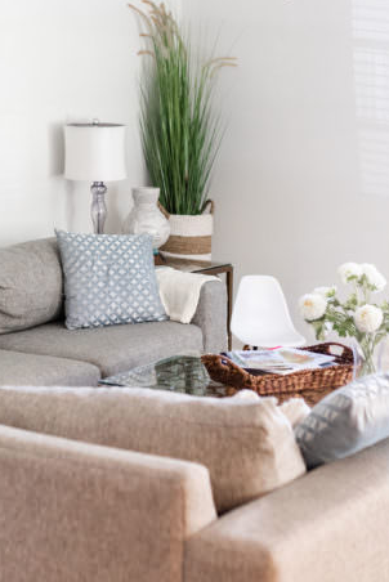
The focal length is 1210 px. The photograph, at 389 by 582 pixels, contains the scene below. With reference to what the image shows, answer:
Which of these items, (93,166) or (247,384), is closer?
(247,384)

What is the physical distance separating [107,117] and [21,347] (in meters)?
1.72

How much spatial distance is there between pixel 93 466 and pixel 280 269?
4211 mm

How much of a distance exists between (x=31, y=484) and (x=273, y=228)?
4191 mm

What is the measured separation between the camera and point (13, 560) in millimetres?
2525

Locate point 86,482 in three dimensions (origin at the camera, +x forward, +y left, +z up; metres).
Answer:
(2.41, 0.21, -0.38)

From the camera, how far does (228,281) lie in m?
6.09

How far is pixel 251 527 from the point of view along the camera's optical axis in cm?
231

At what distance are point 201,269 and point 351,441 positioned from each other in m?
3.31

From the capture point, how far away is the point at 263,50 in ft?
21.0

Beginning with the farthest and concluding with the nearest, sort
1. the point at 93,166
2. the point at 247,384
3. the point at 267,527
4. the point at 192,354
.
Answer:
the point at 93,166, the point at 192,354, the point at 247,384, the point at 267,527

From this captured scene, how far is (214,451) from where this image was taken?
2.48 meters

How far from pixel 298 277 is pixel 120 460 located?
4166mm

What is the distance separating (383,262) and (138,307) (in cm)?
160

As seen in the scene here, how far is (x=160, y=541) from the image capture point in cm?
233

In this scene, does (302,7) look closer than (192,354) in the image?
No

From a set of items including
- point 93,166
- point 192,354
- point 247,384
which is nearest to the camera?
point 247,384

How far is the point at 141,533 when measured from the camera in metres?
2.35

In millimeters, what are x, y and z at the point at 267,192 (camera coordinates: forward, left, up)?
(6516, -391, 532)

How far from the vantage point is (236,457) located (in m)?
2.47

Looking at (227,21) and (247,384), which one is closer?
(247,384)

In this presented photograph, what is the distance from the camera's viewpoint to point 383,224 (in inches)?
243

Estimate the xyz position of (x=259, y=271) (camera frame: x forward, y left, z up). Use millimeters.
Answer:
(6621, -354, 111)
